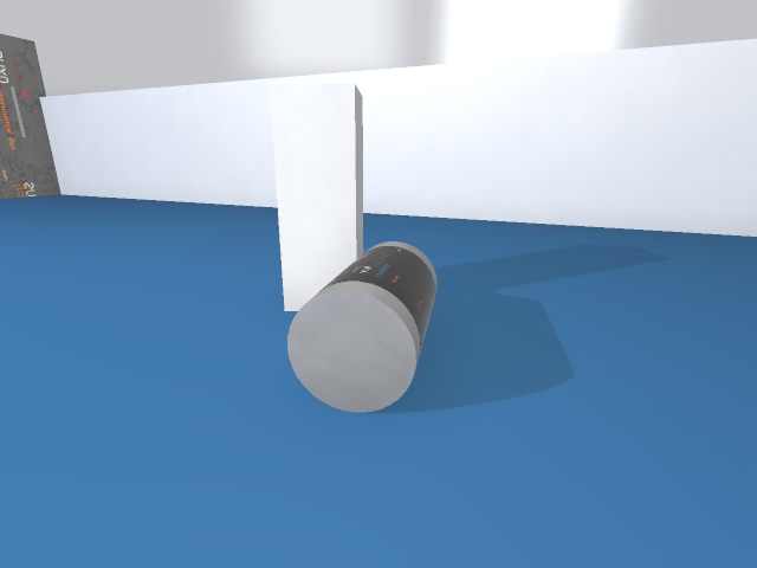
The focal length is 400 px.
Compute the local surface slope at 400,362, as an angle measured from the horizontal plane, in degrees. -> 90 degrees.
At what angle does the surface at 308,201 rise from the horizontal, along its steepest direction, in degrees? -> 90 degrees.
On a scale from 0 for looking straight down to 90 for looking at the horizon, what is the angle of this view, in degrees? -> 73 degrees.
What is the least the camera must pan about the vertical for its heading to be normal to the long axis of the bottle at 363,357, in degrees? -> 77 degrees.
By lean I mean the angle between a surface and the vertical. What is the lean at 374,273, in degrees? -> 82 degrees.
